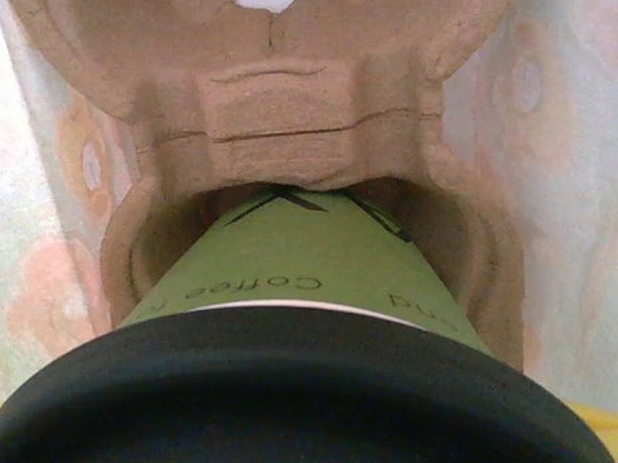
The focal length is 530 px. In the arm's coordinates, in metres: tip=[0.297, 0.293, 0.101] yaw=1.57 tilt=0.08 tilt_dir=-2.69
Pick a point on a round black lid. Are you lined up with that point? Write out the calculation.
Round black lid: pixel (241, 424)
Where the gripper would land: (284, 230)
Gap right in the picture: about -0.002 m
Gap up in the picture: about 0.027 m, ignoring height (the point only appears below the landing spot because of the viewpoint)
Picture right, in the arm's axes = (cos(yaw), sin(yaw)) = (cos(1.57), sin(1.57)) = (0.001, 1.000)
Picture up, in the arm's axes = (-sin(yaw), cos(yaw)) = (-1.000, 0.001)
Move = gap right * picture right + gap up * picture up = -0.002 * (0.001, 1.000) + 0.027 * (-1.000, 0.001) = (-0.027, -0.002) m
Target = tip + move = (0.297, 0.293) + (-0.027, -0.002) = (0.270, 0.291) m
Length of the move = sqrt((-0.027)^2 + (-0.002)^2) = 0.027 m
Lined up (within 0.02 m)? 0.027 >= 0.02, so no
